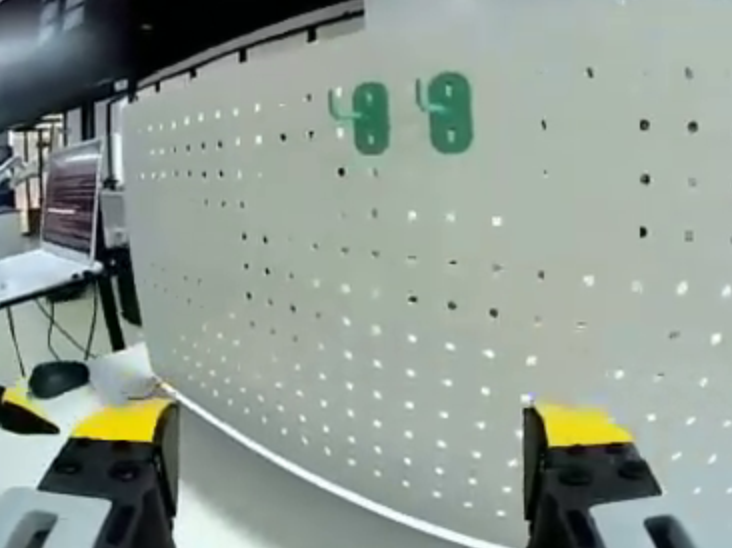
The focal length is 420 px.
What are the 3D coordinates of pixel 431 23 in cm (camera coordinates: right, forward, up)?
(3.9, 20.5, 13.9)

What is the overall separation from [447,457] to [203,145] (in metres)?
0.32

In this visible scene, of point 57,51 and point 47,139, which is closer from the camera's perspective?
point 57,51

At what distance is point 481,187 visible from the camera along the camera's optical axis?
0.22 metres

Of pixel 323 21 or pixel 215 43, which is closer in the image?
pixel 323 21

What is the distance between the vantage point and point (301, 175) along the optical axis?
28.6cm

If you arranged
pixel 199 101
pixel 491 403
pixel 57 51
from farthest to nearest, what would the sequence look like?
1. pixel 57 51
2. pixel 199 101
3. pixel 491 403

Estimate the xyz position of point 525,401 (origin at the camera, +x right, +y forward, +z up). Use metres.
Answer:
(0.094, 0.233, -0.078)

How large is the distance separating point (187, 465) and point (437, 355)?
0.29m

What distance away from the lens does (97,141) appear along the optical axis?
671 mm

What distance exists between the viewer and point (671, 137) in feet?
0.51

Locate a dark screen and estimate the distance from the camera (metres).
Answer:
[63,21], 0.530 metres

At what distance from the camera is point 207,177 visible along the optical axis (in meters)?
0.35

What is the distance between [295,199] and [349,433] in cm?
18.7

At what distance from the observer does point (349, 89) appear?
0.25 metres

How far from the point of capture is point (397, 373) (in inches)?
11.06

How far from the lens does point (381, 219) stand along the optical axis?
258mm

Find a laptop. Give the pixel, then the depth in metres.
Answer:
(51, 249), 0.773 metres

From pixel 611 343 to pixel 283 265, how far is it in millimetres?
232
